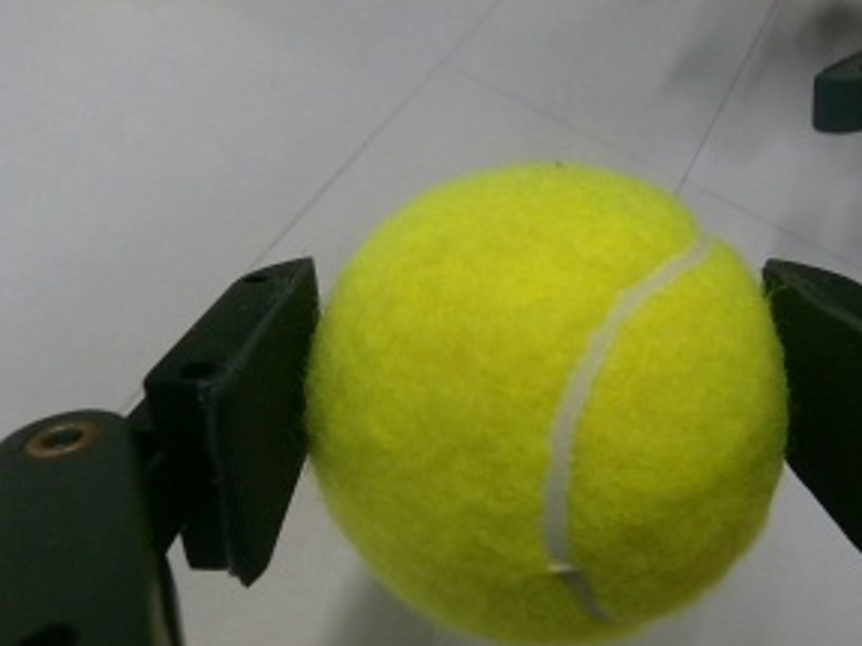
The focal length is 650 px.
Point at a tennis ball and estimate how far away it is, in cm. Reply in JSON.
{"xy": [545, 392], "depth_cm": 6.0}
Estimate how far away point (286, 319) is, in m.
0.088
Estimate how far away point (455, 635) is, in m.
0.140
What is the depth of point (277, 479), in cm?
8.4
